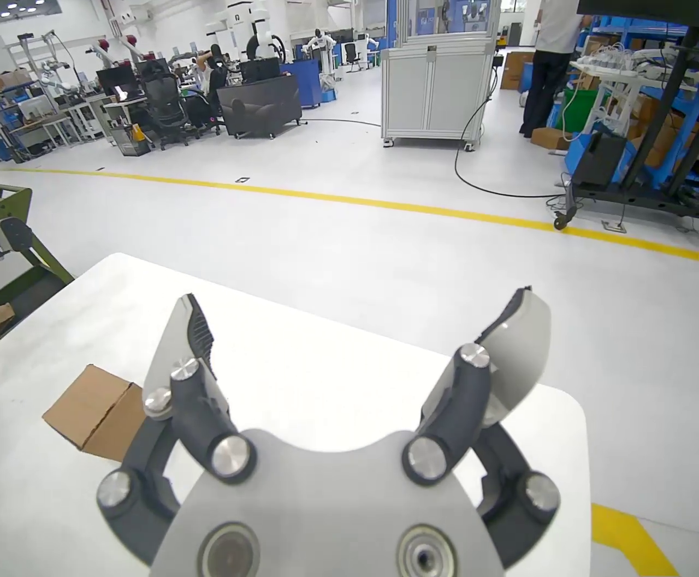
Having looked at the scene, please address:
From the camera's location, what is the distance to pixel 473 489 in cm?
25.8

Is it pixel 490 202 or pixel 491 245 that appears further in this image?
pixel 490 202

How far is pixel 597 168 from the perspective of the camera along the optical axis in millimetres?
1445

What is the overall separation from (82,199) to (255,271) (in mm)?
2231

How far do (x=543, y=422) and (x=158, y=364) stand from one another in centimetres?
39.9

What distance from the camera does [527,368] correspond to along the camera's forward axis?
0.255 ft

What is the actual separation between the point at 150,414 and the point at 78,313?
2.046 ft

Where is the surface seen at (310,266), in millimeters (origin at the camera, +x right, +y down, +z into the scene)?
(-179, -57, 1436)

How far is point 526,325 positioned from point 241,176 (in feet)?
8.663

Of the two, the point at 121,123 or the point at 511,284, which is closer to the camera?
the point at 511,284

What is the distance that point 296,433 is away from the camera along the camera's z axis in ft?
1.054

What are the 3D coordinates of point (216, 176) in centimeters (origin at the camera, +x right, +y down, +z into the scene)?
(-116.1, -92.4, 236.1)

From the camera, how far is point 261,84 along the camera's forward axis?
8.493ft

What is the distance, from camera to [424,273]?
4.373ft

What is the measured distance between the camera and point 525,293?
8.9 cm

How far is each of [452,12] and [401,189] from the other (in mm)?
1803

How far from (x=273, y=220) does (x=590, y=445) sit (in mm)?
1880

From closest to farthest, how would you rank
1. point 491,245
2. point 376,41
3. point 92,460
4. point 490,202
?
point 92,460, point 491,245, point 490,202, point 376,41

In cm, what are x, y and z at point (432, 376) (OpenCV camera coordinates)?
(12.4, 13.8, 35.4)

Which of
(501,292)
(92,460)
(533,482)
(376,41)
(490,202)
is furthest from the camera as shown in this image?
(376,41)

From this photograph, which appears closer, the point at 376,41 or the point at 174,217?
the point at 174,217

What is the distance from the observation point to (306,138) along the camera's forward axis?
3053 mm

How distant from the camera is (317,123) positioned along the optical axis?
3.481 meters
